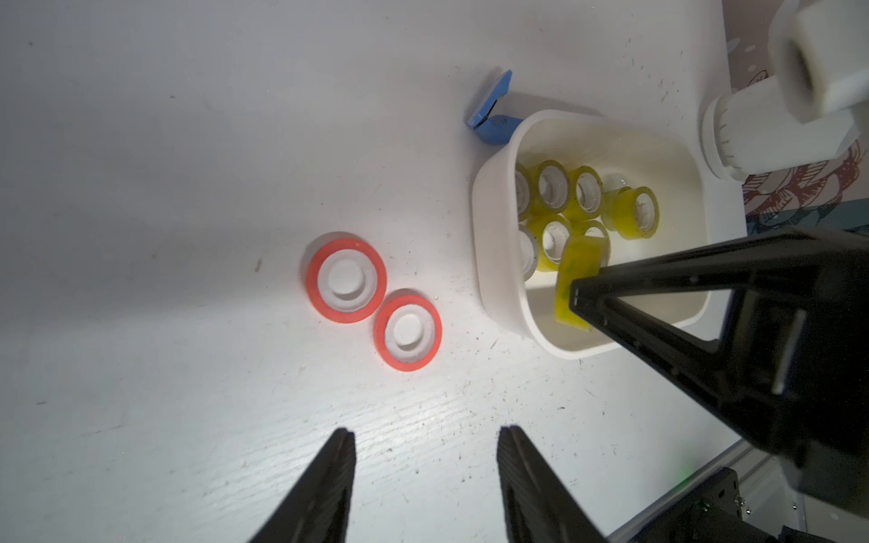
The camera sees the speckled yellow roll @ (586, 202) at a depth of 30.7cm.
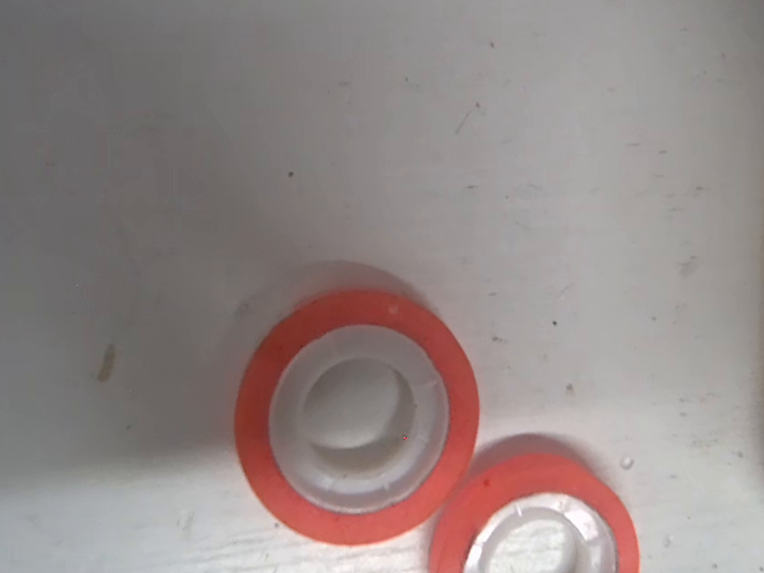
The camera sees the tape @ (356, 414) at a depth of 14.1cm.
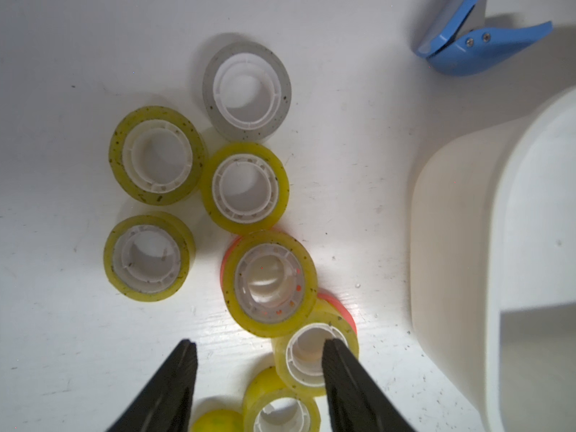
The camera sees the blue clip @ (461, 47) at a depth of 13.0cm.
